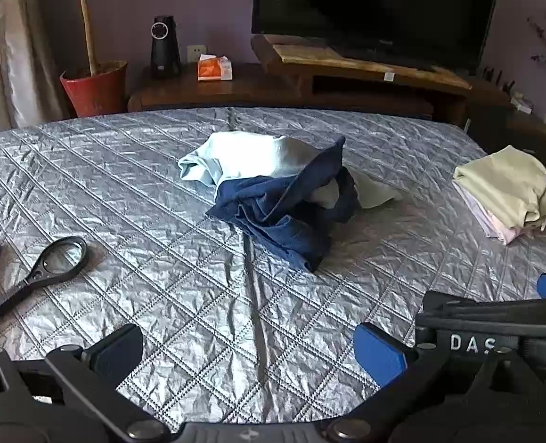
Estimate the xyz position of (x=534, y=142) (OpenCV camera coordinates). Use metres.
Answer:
(1.448, -0.458, 1.506)

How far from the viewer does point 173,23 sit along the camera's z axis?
1135 millimetres

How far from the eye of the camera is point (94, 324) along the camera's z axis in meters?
0.335

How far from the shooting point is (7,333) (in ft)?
0.997

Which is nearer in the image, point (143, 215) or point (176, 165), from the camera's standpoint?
point (143, 215)

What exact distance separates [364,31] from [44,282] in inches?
52.80

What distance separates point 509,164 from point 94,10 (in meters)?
1.538

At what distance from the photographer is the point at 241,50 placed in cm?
142.5

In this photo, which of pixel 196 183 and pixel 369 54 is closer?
pixel 196 183

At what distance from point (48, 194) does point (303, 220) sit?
41.0cm

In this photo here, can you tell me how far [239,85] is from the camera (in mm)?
1203

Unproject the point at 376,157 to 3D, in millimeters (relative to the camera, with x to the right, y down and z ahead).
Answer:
(200, -123, 650)

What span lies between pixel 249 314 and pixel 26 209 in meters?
0.393

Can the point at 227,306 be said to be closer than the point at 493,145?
Yes

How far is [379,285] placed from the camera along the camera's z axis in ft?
1.377

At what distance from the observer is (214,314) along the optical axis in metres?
0.366

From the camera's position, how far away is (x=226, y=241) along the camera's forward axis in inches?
17.70

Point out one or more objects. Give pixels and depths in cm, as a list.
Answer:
- bed [137,189]: 51.5 cm
